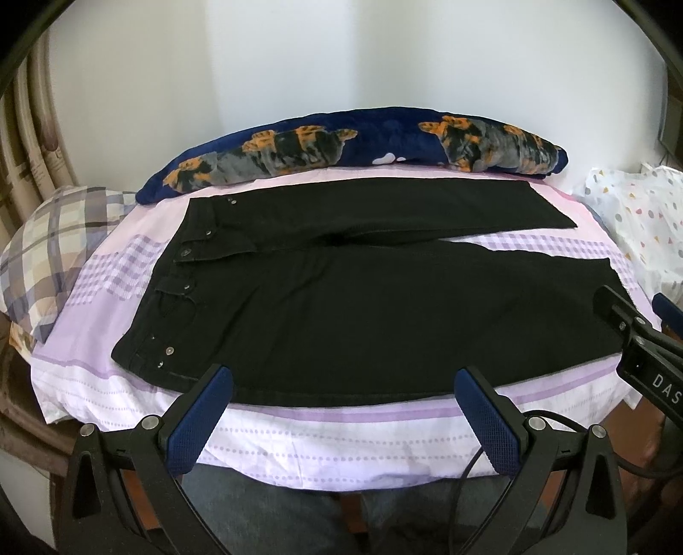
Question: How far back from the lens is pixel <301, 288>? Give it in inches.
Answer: 11.3

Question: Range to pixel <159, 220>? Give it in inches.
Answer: 16.6

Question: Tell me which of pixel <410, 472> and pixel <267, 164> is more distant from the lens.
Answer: pixel <267, 164>

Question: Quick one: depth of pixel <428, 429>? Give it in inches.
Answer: 7.2

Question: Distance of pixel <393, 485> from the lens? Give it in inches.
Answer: 6.3

